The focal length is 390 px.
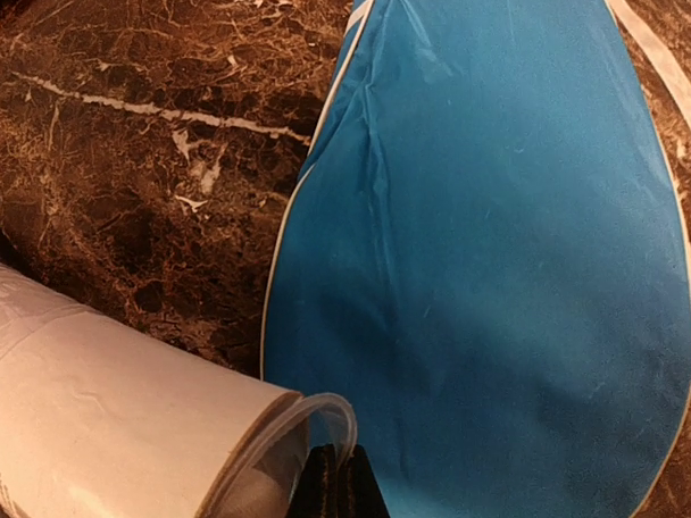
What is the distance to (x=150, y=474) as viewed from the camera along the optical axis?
0.051m

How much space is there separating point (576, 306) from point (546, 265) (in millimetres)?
25

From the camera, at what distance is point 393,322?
157mm

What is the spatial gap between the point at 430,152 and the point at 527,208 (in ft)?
0.170

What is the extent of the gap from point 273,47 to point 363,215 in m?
0.117

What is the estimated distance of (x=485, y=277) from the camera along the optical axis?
0.528 feet

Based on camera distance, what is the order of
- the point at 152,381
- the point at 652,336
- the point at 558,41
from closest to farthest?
the point at 152,381 < the point at 652,336 < the point at 558,41

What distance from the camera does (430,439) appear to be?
15.0 cm

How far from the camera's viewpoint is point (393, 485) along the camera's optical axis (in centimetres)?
14.6

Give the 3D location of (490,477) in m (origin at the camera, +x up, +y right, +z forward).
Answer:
(-0.096, 0.065, 0.146)

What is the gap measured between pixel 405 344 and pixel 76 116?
0.233 m

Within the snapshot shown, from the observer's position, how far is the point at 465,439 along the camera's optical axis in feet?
0.491

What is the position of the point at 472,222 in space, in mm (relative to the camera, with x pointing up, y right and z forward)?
(16, 56, 164)

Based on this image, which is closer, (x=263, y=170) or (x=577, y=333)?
(x=577, y=333)

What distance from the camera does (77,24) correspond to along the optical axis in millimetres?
209

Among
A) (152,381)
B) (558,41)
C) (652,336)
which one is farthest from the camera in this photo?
(558,41)

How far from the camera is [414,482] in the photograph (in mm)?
147

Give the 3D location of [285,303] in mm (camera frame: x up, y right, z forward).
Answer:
(-18, -24, 157)

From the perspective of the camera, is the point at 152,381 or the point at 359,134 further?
the point at 359,134

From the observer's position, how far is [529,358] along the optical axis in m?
0.154

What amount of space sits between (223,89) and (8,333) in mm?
169

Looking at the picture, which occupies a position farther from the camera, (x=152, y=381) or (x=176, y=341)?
(x=176, y=341)

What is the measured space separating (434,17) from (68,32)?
0.261m
